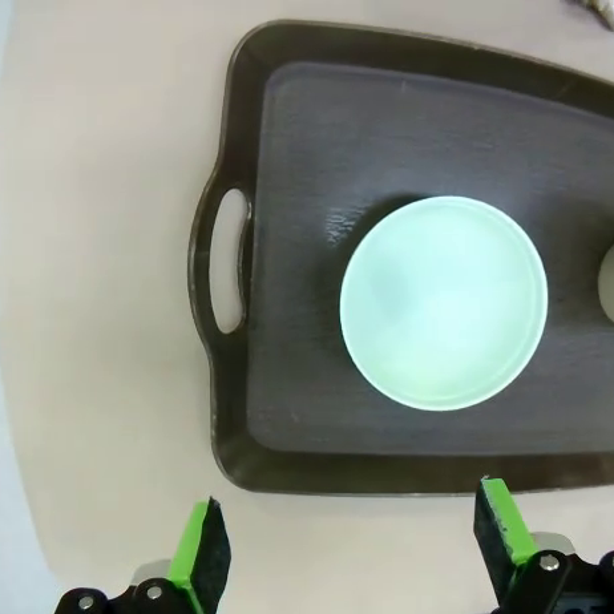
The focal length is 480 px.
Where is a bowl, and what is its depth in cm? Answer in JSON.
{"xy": [444, 319], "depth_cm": 29.7}
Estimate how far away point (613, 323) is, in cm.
34.4
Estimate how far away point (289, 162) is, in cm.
28.0
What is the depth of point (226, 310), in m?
0.297
